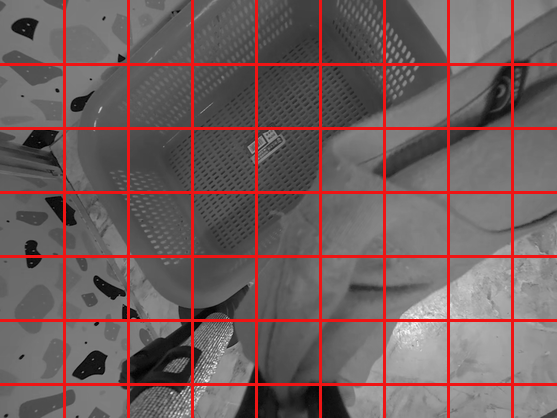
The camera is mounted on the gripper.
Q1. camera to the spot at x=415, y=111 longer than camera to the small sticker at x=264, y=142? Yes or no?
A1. no

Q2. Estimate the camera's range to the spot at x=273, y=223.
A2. ~33.6 cm

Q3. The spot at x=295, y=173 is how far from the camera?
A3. ~33.1 cm

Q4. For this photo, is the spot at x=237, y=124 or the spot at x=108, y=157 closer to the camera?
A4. the spot at x=108, y=157

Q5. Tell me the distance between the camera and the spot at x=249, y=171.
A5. ~34.6 cm

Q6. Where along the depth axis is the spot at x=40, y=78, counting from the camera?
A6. ~35.1 cm

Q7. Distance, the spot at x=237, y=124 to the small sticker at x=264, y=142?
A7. ~5.0 cm

